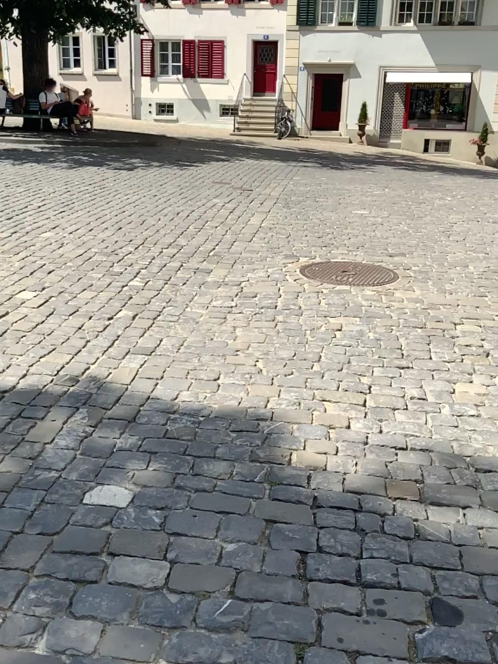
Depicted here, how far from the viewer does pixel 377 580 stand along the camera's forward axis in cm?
222

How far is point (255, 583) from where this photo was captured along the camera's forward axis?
218 centimetres

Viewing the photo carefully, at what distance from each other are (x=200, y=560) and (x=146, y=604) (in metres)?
0.26

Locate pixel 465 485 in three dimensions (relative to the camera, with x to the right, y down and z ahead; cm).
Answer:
(83, 59, 279)

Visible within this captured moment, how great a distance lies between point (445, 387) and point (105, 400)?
169cm

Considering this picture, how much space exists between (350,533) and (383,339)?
199 cm

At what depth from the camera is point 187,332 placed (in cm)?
428

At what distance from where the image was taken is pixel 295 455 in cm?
295

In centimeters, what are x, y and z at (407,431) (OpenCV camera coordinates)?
(70, 44, 321)

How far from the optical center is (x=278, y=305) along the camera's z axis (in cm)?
482

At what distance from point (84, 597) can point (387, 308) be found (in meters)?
3.17

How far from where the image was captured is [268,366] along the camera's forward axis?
12.6 feet

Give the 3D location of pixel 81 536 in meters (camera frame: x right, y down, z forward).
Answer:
(-0.55, 0.67, 2.37)

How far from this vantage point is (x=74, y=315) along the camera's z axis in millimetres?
4503

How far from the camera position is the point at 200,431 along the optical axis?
3109 mm

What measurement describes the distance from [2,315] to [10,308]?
131 millimetres

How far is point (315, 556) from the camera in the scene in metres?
2.32
